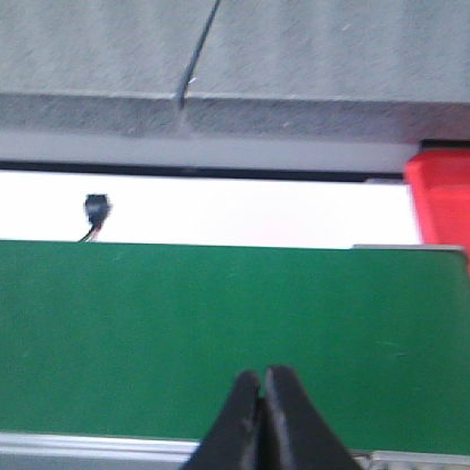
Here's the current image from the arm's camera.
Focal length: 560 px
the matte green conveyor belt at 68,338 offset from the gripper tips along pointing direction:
19.9 cm
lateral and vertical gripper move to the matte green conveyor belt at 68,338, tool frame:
Left 11.8 cm; down 9.1 cm
